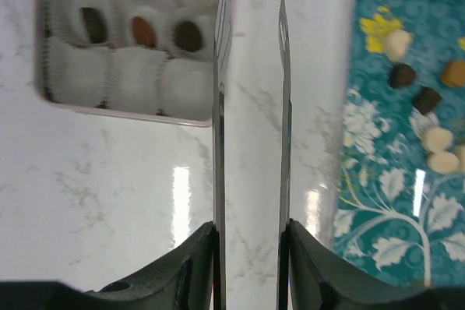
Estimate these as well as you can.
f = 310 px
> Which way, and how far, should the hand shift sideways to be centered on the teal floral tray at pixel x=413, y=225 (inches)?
8.4 in to the right
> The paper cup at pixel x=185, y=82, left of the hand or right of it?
left
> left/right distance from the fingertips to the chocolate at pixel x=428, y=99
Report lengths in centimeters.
21.4 cm to the right
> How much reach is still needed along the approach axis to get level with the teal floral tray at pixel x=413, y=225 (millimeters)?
139 mm
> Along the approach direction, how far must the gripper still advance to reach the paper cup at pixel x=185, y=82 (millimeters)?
234 mm
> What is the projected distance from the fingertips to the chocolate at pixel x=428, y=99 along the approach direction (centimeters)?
23.6 cm
